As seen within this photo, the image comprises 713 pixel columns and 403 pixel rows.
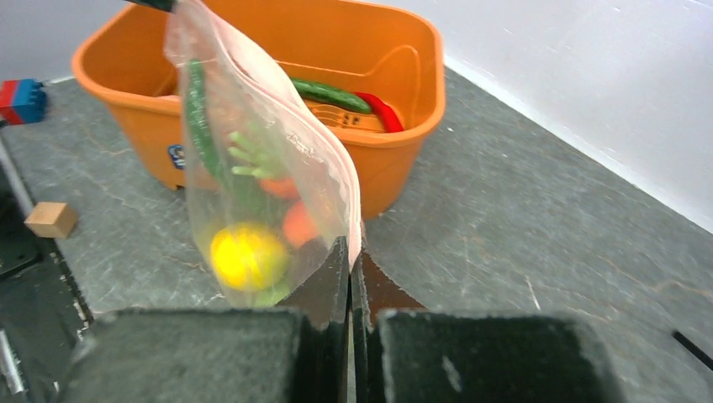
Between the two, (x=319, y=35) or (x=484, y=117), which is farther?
(x=484, y=117)

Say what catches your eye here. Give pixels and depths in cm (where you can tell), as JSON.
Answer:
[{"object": "small blue sticker", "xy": [175, 158], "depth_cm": 40.3}, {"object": "zipper", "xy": [349, 175]}]

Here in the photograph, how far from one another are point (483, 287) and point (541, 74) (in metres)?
0.419

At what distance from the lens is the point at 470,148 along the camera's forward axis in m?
0.590

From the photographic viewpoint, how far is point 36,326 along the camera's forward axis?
35.8cm

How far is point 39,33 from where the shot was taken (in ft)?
1.948

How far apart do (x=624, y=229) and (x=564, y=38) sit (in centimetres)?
31.5

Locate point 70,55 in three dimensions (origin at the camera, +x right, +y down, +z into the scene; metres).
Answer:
(-0.504, -0.261, 0.638)

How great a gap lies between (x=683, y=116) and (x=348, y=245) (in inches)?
24.60

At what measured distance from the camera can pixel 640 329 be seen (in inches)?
16.80

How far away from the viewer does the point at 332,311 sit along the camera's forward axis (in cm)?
7.7

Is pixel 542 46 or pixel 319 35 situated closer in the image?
pixel 319 35

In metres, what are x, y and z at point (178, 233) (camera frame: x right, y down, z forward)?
(-0.213, 0.038, 0.438)

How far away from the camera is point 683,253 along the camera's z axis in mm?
503

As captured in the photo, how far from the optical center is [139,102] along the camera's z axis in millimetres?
335

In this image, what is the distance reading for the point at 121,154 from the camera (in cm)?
50.4

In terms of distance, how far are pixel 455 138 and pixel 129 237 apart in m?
0.491
